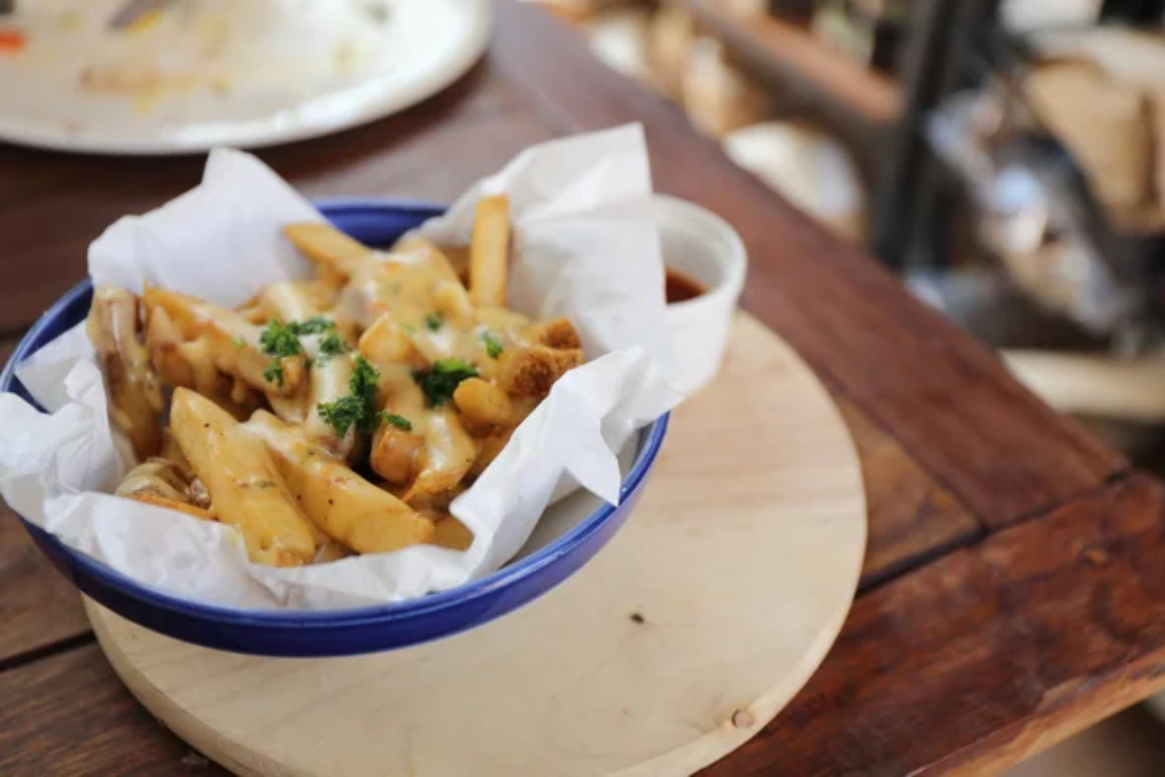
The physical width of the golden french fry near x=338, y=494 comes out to 0.017 m.
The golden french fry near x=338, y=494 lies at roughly 0.458 m from the camera.
